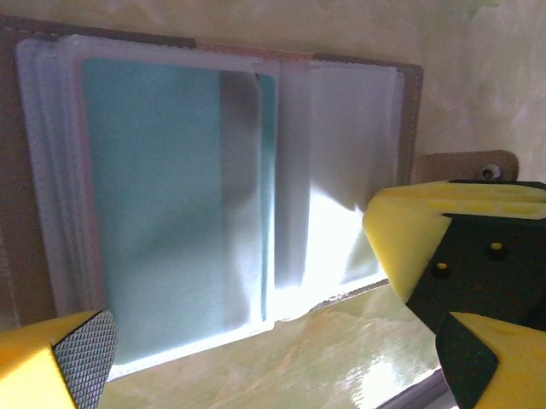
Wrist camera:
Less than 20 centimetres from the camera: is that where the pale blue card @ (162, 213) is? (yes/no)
Yes.
